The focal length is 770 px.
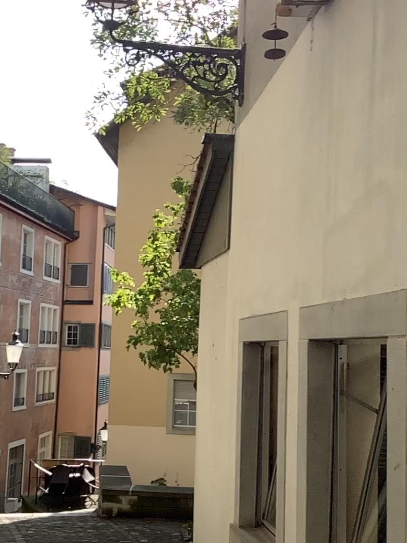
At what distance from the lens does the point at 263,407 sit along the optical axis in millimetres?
4892

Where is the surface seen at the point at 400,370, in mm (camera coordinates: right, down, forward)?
(630, 319, 2486)

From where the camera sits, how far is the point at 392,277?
258 cm

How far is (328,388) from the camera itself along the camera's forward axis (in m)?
3.66

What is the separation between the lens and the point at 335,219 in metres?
3.27

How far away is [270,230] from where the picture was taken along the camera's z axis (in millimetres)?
4349

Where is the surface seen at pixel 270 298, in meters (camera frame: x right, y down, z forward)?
(0.37, 0.15, 4.21)

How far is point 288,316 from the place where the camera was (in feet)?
12.6

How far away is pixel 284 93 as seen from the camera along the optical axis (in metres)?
4.22

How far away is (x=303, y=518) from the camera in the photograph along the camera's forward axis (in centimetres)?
358

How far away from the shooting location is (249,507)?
4970 millimetres

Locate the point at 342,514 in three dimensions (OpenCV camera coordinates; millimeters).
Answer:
(644, 1127, 3567)
